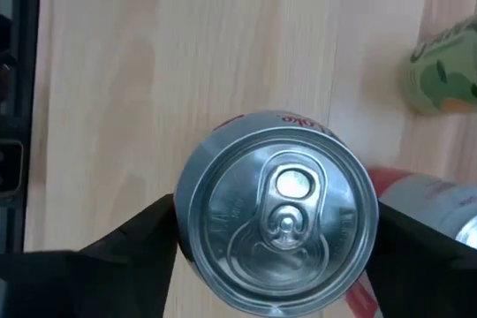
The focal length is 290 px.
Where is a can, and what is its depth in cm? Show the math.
Pixel: (276, 201)
Edges: (205, 140), (346, 289)
Span in pixels = √((346 − 205)² + (289 − 140)²) = 205 px
Actual span ≈ 6.5 cm
Distance = focal length × actual span / span in pixels = 290 × 6.5 / 205 = 9.2 cm
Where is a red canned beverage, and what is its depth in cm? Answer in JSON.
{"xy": [471, 212], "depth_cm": 13.6}
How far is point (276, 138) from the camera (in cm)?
8.6
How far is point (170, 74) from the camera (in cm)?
20.0
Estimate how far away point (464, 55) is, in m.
0.172
